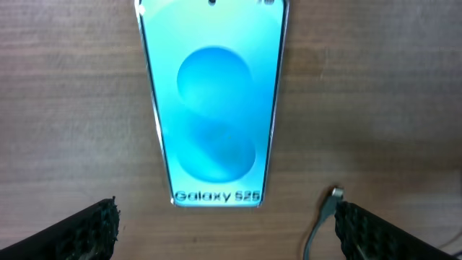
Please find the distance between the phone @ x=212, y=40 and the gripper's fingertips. 3.2 inches
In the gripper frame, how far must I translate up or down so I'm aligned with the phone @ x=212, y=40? 2.4 inches up
